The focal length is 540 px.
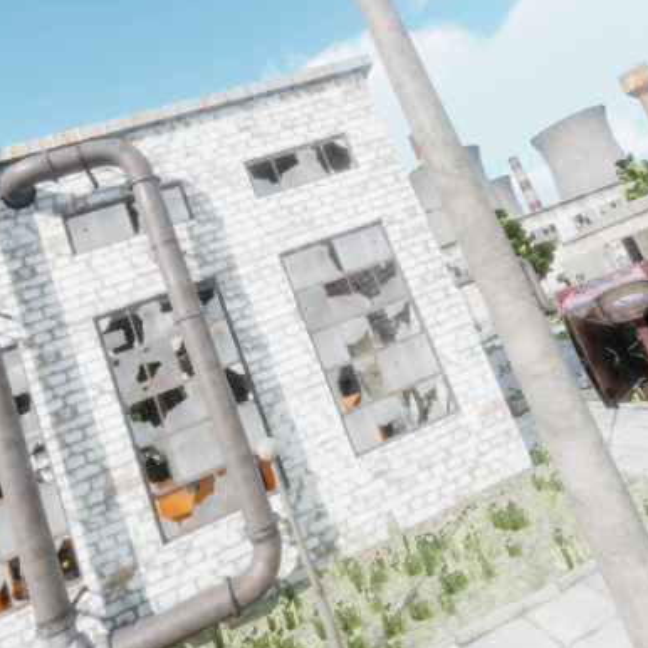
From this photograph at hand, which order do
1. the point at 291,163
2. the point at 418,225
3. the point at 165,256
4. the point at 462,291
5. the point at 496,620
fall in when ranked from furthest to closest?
the point at 462,291 → the point at 291,163 → the point at 418,225 → the point at 165,256 → the point at 496,620

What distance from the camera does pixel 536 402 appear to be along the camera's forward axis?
447 cm

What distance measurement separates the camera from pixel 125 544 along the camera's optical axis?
11740 mm

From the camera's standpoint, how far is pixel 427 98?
449 centimetres

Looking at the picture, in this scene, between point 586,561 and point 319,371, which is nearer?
point 586,561

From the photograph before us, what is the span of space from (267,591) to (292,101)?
11562mm

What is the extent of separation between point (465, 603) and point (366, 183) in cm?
926

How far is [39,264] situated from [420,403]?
12.4 metres

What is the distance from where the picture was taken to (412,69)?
4.50 meters

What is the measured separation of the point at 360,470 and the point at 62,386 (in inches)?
270

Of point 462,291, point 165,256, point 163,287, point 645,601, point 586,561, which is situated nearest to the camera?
point 645,601

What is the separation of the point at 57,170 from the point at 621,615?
11772 mm

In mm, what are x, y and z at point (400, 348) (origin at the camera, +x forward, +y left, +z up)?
(18500, -2554, -697)

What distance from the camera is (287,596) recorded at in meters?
11.6

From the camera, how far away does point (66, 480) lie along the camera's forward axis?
38.2ft

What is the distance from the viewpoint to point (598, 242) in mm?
33945

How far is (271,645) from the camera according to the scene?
399 inches

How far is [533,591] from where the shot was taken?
8.64 m

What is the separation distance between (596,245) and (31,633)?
34.3 metres

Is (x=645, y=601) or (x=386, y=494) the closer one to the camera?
(x=645, y=601)

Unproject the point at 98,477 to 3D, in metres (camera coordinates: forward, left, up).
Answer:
(11.77, 4.80, -3.16)

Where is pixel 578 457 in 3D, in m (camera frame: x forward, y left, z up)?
(4.34, -1.94, -0.98)

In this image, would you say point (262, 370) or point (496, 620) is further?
point (262, 370)
